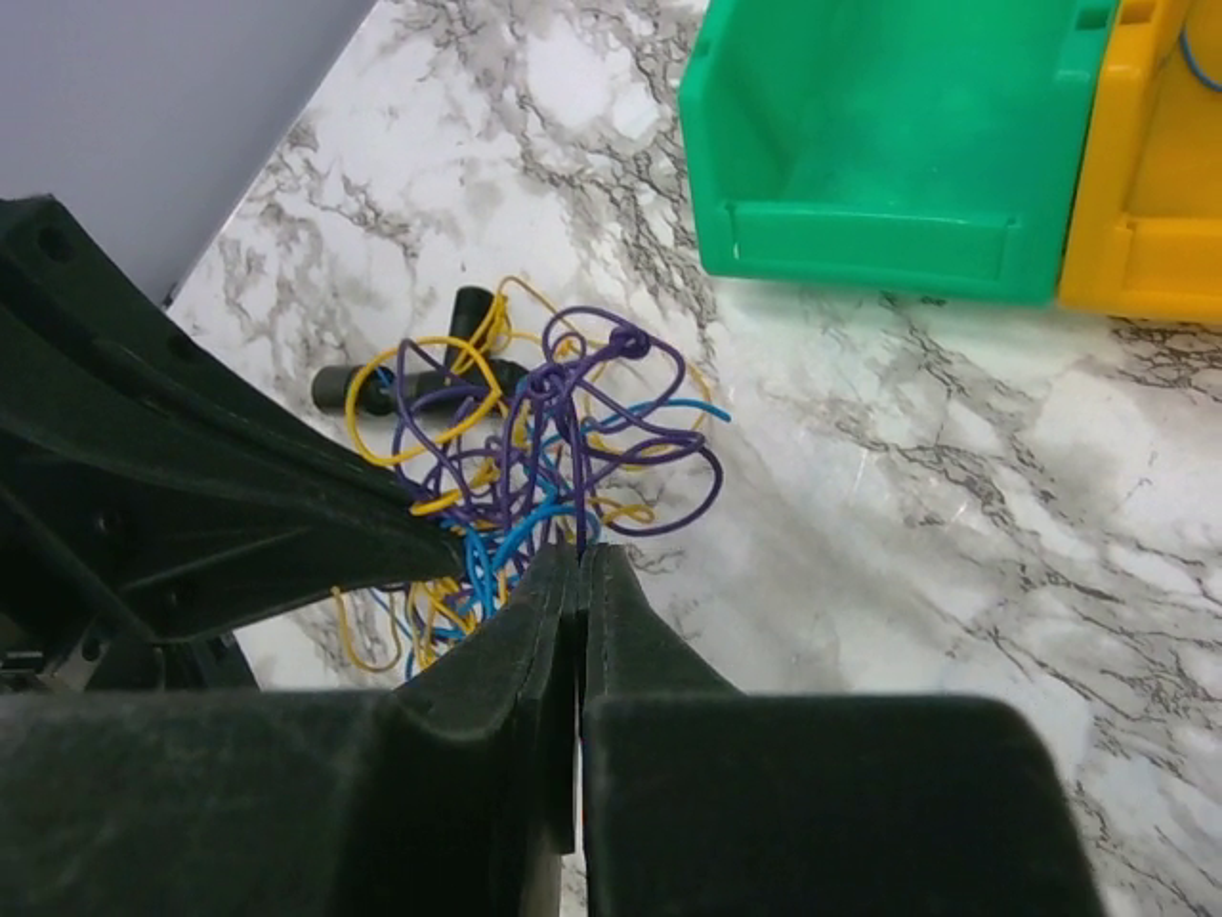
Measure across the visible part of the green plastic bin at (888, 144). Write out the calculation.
Actual size ≈ 11.8 cm
Edge pixels: (688, 151), (1081, 151)
Size in the image = 1081 - 688 = 393 px
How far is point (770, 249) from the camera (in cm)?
26.6
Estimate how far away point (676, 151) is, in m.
0.342
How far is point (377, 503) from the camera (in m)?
0.187
